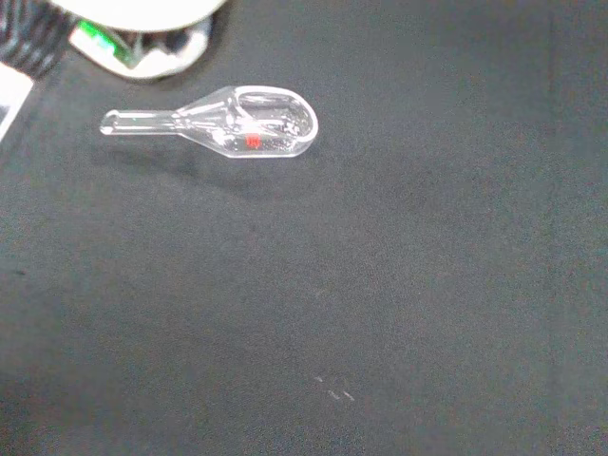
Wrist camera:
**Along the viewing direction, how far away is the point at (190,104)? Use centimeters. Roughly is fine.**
31 centimeters

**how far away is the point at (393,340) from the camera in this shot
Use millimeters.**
274 millimeters

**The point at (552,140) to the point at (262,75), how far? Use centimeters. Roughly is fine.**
18 centimeters

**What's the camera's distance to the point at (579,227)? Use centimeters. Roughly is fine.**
33 centimeters

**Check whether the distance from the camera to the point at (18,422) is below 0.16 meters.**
no

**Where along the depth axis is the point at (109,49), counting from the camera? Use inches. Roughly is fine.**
12 inches

